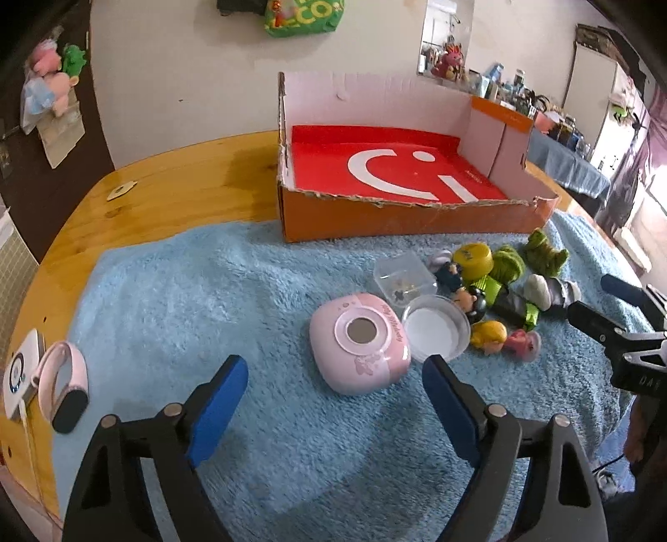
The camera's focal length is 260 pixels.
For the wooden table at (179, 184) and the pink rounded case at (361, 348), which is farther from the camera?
wooden table
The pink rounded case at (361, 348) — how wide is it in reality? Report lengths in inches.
1.8
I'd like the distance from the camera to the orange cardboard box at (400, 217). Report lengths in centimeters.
17.1
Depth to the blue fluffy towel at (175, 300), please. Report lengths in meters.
0.151
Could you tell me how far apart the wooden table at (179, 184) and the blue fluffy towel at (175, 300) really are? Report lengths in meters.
0.202
